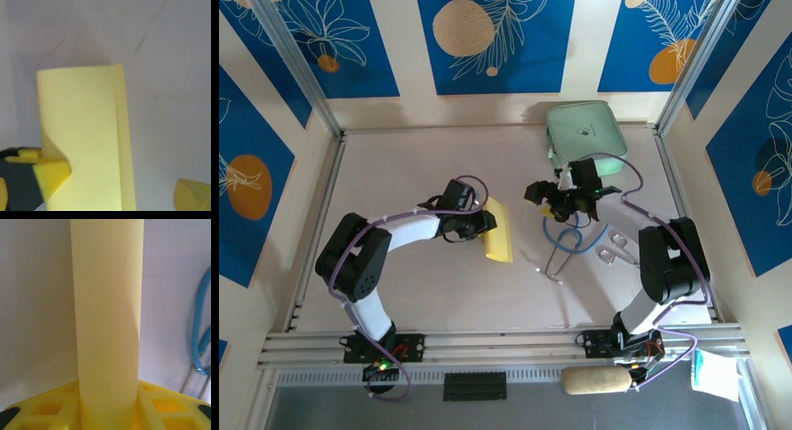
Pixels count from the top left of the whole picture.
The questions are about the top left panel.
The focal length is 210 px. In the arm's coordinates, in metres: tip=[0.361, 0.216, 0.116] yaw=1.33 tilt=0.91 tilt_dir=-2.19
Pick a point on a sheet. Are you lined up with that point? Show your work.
Sheet: at (88, 145)
Spot straight below the gripper: (194, 143)
Gap right in the image ≈ -0.085 m
Gap up in the image ≈ -0.017 m
Image right, in the arm's axes = (cos(yaw), sin(yaw)) = (cos(1.33), sin(1.33)) = (0.238, 0.971)
Image up, in the arm's axes = (-sin(yaw), cos(yaw)) = (-0.971, 0.238)
Move = gap right * image right + gap up * image up = -0.085 * (0.238, 0.971) + (-0.017) * (-0.971, 0.238) = (-0.004, -0.087) m
Target = tip + move = (0.361, 0.216) + (-0.004, -0.087) = (0.357, 0.129) m
Distance to move = sqrt((-0.004)^2 + (-0.087)^2) = 0.087 m
Lined up (within 0.02 m)? 0.087 >= 0.02, so no
